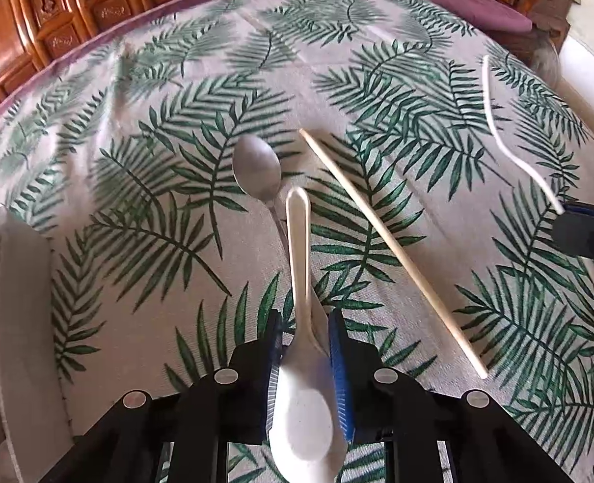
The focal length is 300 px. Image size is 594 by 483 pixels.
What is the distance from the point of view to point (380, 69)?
24.3 centimetres

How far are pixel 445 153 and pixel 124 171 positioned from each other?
243 millimetres

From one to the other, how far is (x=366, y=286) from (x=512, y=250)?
0.335ft

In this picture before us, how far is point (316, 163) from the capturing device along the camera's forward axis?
19.3cm

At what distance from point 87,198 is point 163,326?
133 mm

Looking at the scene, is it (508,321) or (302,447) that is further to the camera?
(508,321)

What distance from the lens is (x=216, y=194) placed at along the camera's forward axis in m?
0.188

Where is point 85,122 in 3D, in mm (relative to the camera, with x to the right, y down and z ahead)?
(-230, -128, 249)

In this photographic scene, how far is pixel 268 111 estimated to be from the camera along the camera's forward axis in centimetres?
22.1

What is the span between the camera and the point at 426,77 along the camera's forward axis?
236 mm

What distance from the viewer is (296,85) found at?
23.5 centimetres

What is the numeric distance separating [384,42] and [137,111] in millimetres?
266

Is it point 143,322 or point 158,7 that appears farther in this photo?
point 158,7

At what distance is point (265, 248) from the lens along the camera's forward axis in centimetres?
16.9

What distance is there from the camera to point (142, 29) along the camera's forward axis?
35.5 cm

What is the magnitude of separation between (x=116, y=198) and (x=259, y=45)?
218mm

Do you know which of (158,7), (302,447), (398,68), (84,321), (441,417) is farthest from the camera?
(158,7)

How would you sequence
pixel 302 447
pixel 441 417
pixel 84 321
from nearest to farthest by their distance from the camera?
pixel 441 417
pixel 302 447
pixel 84 321

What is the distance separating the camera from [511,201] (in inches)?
6.79

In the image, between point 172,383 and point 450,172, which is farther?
point 450,172

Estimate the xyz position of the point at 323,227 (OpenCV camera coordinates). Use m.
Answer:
(0.015, -0.008, 0.172)

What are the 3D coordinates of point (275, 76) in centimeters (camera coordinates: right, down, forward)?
(-2.0, -14.9, 24.4)

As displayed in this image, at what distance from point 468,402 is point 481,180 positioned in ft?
0.557
